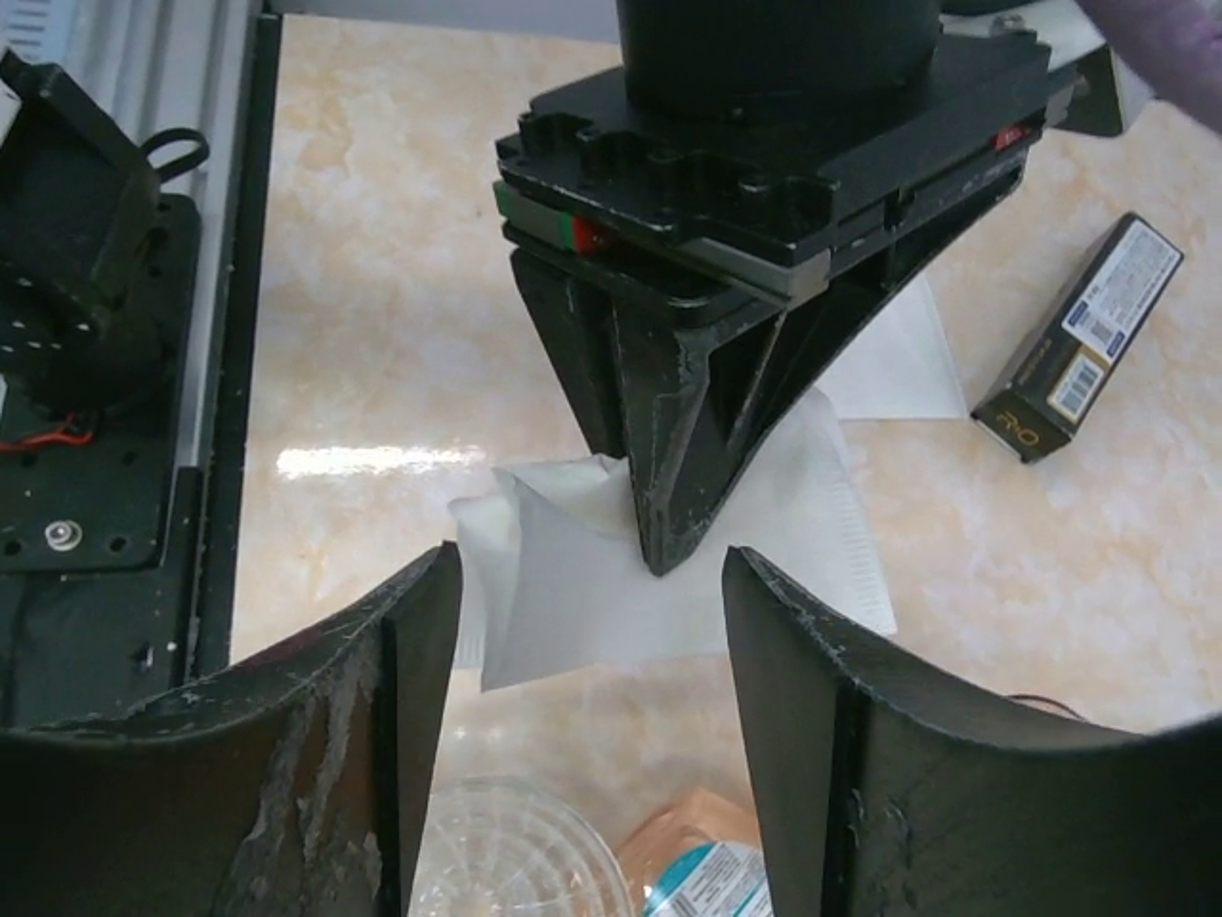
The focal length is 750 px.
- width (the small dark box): 4.9 cm
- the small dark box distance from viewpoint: 40.6 cm
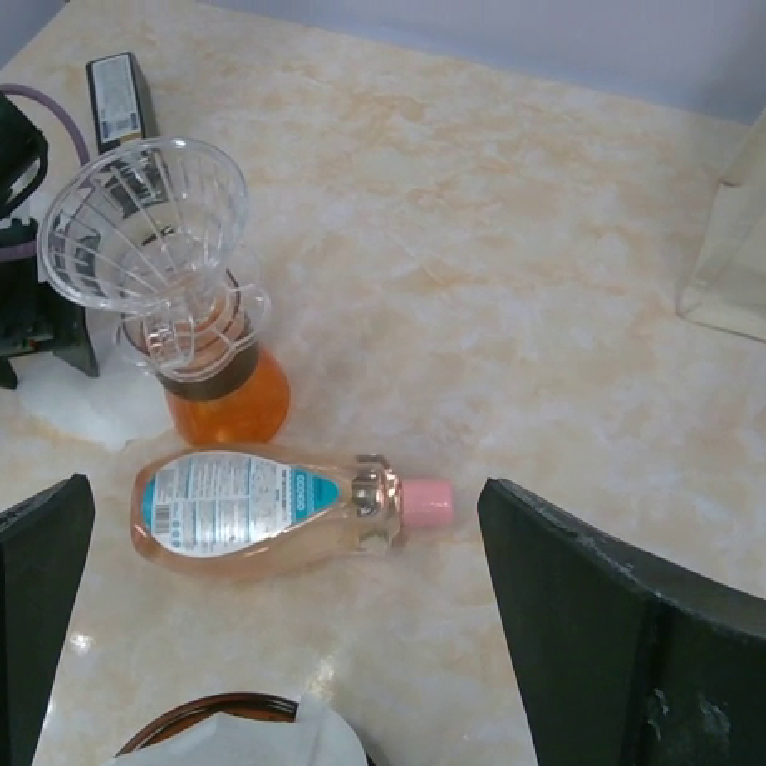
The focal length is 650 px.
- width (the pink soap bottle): 7.4 cm
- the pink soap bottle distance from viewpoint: 40.0 cm
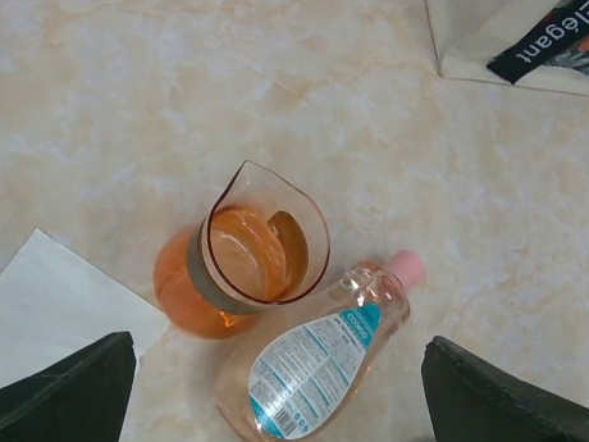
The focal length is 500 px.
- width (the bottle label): 6.7 cm
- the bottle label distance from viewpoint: 34.9 cm
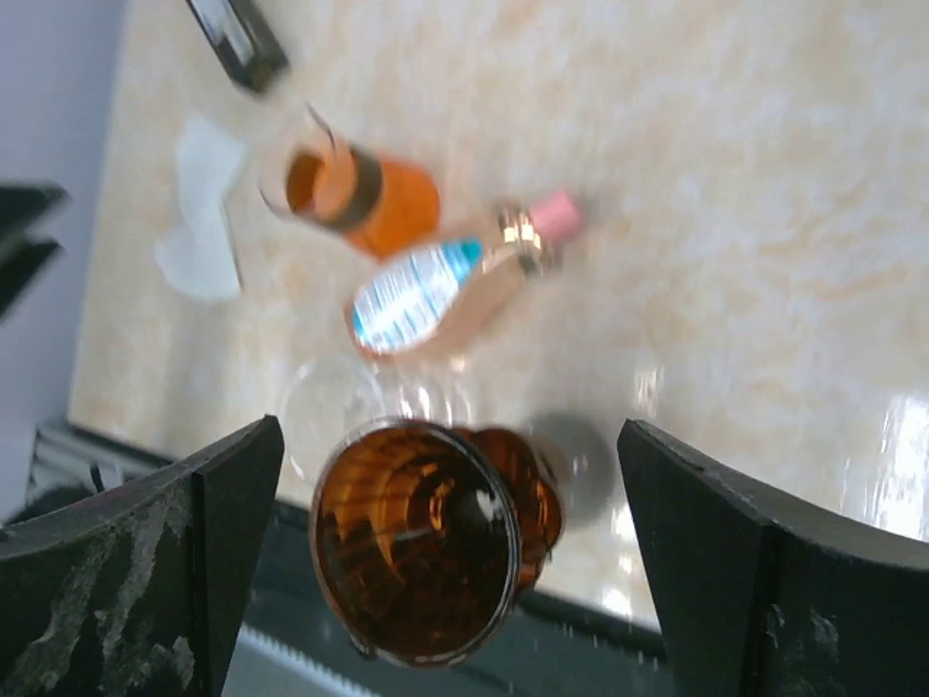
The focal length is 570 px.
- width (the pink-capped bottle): 7.6 cm
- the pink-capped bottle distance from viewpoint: 43.0 cm
